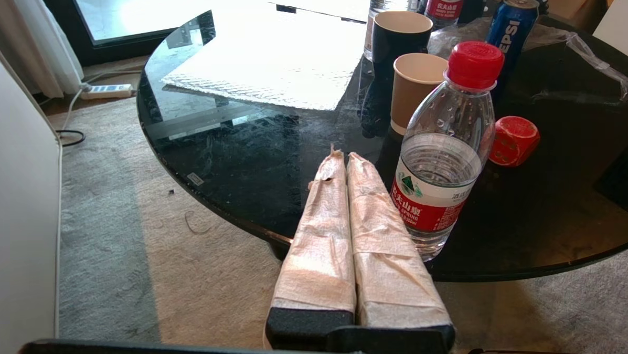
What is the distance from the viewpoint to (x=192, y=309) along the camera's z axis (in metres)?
0.754

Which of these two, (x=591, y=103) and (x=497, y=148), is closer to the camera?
(x=497, y=148)

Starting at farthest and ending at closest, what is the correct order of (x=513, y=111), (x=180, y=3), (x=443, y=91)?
(x=180, y=3), (x=513, y=111), (x=443, y=91)

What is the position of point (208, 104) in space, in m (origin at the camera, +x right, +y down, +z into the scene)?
(-0.168, -0.115, 0.539)

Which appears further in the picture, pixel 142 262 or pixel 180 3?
pixel 180 3

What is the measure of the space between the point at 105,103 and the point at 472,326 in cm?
142.9

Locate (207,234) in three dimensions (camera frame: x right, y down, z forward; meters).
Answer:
(-0.283, 0.153, 0.893)

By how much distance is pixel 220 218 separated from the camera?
3.060 feet

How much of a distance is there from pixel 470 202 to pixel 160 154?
1.335ft

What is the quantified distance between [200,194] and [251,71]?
29.2cm

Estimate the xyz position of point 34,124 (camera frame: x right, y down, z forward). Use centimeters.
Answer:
(-64.1, -12.1, 76.8)

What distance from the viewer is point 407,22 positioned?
53.5 centimetres

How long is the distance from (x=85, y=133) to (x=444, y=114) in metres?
1.308

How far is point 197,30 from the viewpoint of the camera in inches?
28.60

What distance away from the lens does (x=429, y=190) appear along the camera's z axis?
264 millimetres

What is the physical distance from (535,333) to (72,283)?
41.89 inches

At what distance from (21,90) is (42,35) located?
527mm

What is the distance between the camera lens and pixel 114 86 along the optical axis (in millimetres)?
1382

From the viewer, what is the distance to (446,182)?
0.256 metres

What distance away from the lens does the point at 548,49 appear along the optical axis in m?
0.678

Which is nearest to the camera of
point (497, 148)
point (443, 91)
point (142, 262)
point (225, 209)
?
point (443, 91)

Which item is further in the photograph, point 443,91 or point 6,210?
point 6,210

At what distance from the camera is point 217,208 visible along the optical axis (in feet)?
1.298
